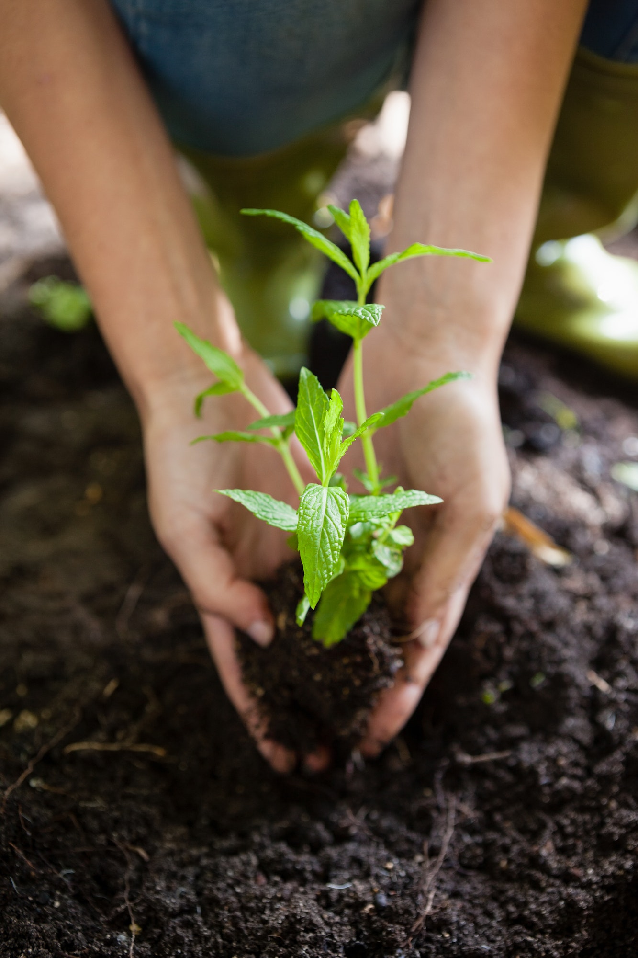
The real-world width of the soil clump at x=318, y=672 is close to 6.3 centimeters.
